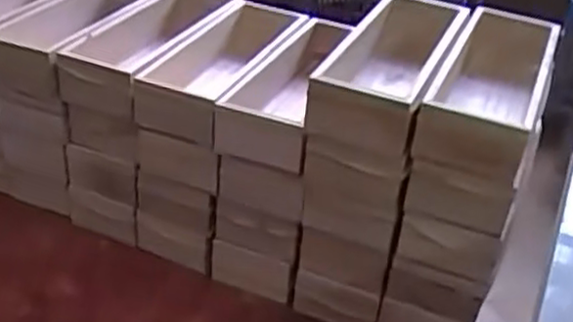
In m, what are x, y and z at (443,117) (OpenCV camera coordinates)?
(0.147, -0.040, 0.689)

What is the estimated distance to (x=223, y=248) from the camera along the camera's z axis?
887mm

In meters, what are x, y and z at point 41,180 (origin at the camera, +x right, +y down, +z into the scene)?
(-0.321, 0.026, 0.967)

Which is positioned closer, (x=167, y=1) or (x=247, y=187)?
(x=247, y=187)

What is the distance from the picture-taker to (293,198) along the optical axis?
799 mm

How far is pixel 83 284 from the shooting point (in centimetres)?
90.2

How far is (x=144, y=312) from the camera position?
833 mm

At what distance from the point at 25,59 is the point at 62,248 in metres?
0.264

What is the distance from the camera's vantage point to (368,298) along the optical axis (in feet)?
2.718

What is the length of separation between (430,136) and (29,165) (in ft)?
1.770

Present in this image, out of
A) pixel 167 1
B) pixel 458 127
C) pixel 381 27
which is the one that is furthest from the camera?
pixel 167 1

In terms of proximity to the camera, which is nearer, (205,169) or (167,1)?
(205,169)

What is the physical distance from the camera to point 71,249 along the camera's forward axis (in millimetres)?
974

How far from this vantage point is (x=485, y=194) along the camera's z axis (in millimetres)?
700

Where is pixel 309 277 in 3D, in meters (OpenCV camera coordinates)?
(0.027, 0.135, 0.851)

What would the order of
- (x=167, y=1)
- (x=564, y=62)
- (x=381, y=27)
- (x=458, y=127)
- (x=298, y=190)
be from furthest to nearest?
(x=564, y=62), (x=167, y=1), (x=381, y=27), (x=298, y=190), (x=458, y=127)

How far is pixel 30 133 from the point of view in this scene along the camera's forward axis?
3.041 feet

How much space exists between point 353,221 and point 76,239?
1.339 ft

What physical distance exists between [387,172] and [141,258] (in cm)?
35.7

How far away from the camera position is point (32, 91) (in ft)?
2.897

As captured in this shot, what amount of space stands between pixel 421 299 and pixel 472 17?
333 millimetres

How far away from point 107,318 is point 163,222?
13.8 centimetres
